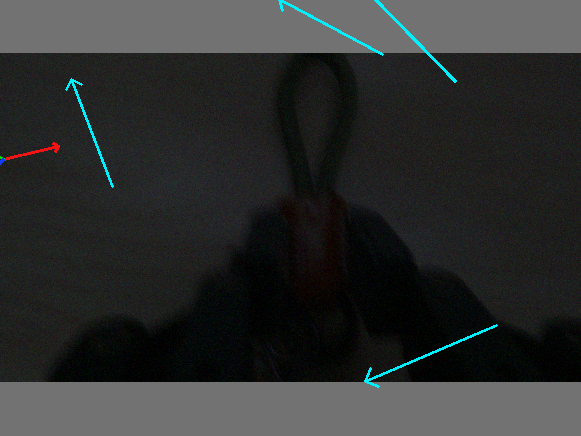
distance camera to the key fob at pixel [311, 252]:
0.086 m.
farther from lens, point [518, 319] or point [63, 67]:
Point [63, 67].
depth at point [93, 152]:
0.123 m.
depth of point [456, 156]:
0.120 m.
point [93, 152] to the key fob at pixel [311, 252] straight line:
0.102 m.
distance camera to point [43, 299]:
0.110 m.
